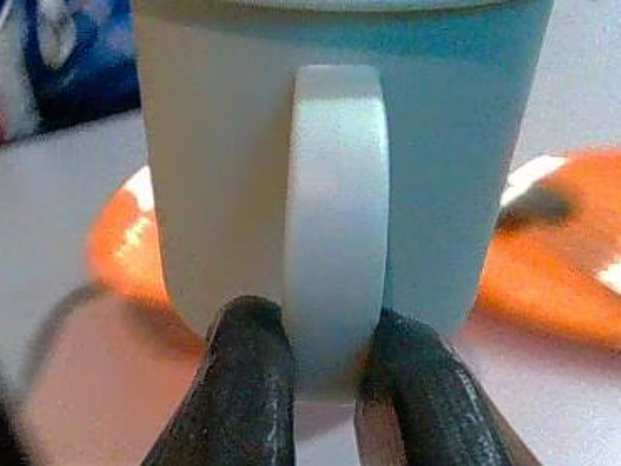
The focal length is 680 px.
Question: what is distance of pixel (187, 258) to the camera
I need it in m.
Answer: 0.139 m

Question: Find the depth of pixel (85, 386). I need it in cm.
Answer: 31.4 cm

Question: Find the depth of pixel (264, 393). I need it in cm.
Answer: 7.2 cm

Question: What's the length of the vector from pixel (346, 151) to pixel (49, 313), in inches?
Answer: 13.1 in

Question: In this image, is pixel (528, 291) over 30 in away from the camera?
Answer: no

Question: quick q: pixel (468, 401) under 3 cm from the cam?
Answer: no

